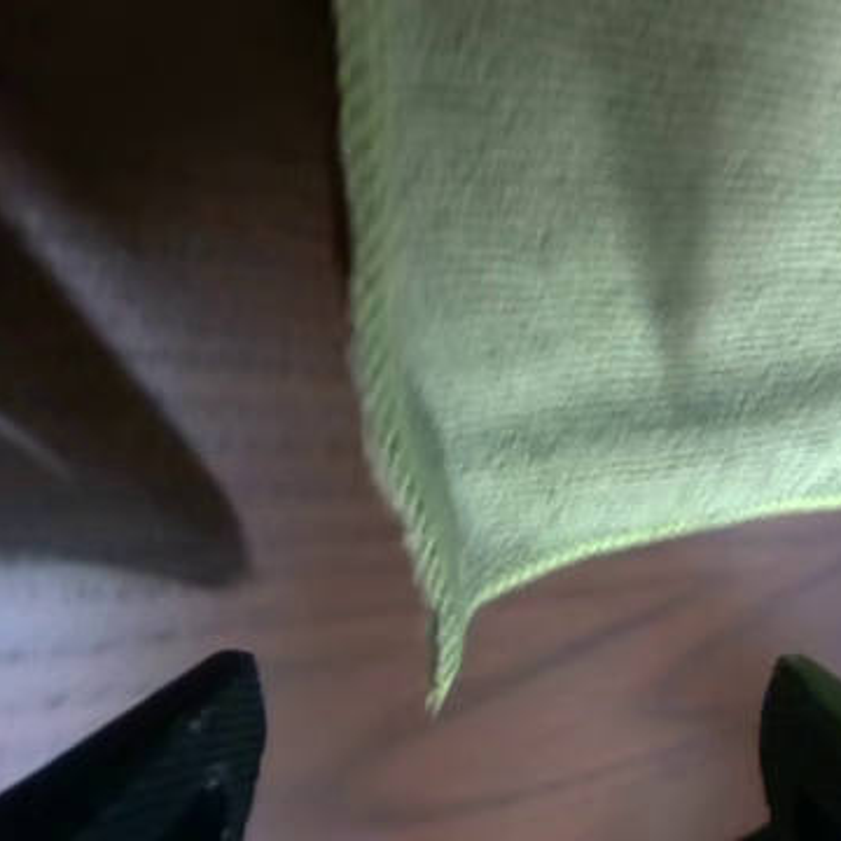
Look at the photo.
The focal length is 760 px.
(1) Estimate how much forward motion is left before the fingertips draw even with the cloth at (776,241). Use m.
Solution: 0.050 m.
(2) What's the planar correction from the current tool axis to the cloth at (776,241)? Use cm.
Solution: You'd move 4.4 cm right and 4.5 cm up.
